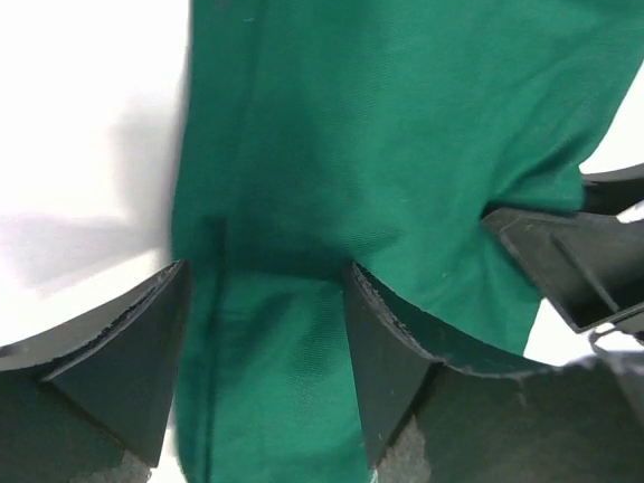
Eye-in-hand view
[request] Give me the depth of the dark green drape located at <375, 115>.
(1) 7 cm
(2) 14 cm
[reply] 2
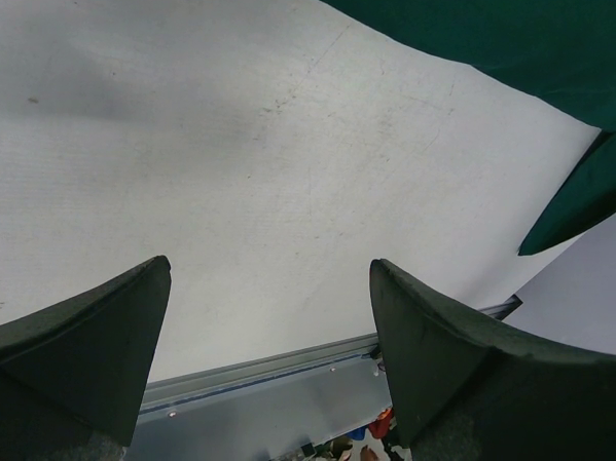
[request] Give me the depth of the drape located at <472, 20>.
(1) 13 cm
(2) 19 cm
(3) 6 cm
(4) 9 cm
[reply] 2
